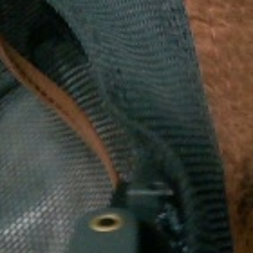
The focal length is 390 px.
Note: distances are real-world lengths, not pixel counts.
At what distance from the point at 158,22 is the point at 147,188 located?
0.051m

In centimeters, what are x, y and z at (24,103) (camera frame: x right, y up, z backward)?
(-5.2, 1.2, -21.5)

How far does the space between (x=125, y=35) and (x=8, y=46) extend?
0.091 metres

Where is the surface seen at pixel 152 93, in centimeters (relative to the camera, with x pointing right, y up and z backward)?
(0.7, 0.8, -10.0)

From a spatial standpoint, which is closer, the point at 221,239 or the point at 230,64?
the point at 221,239

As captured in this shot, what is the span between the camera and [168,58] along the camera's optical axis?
4.09 inches

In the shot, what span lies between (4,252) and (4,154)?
0.160 ft

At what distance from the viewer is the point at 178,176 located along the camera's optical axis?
0.087 meters

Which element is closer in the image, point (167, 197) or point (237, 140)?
point (167, 197)

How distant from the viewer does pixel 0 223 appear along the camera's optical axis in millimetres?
199

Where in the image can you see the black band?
(158, 46)

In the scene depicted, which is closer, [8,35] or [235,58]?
[235,58]

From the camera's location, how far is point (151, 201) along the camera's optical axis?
8.1cm

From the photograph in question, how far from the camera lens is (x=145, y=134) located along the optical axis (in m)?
0.093

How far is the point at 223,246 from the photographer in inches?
3.28

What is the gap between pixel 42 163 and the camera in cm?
20.4

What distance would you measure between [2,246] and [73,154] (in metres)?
0.055

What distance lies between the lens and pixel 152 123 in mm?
94
